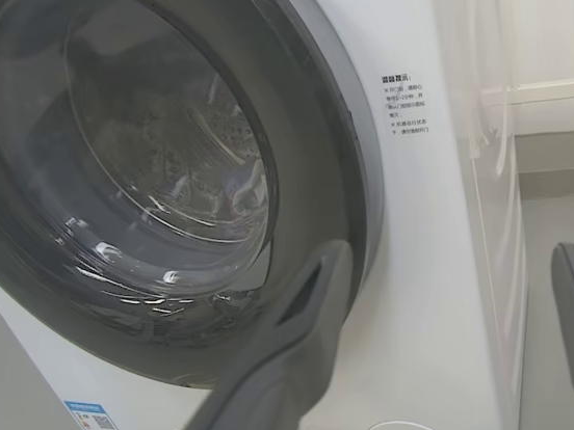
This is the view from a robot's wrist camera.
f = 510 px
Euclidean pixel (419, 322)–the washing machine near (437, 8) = 282 mm
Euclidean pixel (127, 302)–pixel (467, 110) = 390 mm
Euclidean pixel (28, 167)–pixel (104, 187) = 77 mm
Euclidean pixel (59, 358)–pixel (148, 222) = 224 mm
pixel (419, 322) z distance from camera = 471 mm
